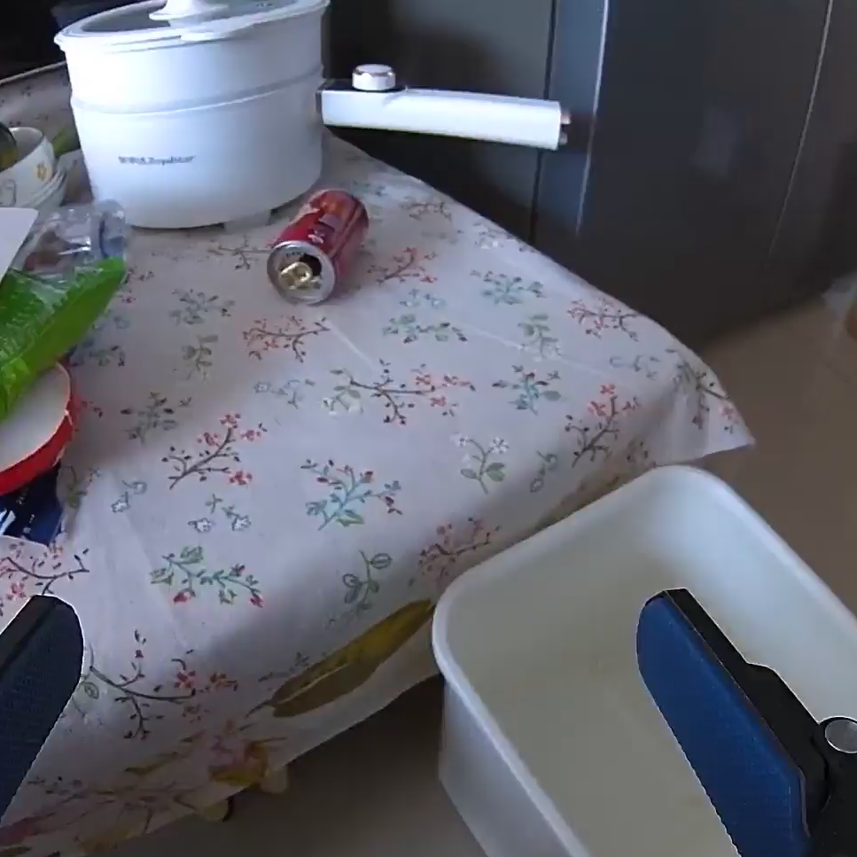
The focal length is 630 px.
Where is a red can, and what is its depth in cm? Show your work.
Pixel: (320, 243)
Opposite edges: (286, 227), (348, 264)
Size in pixels = sqrt((348 - 286)**2 + (264 - 227)**2) = 72 px
Physical size ~ 4.9 cm
Depth = focal length * physical size / size in pixels = 630 * 4.9 / 72 = 42.9 cm
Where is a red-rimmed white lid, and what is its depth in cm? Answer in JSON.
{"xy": [30, 439], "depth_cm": 27.8}
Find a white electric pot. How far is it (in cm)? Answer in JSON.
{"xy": [202, 115], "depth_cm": 43.0}
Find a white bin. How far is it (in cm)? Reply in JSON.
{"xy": [566, 771], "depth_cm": 38.3}
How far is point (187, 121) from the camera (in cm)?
43.2
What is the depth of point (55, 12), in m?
0.521
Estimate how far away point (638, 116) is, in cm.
52.9
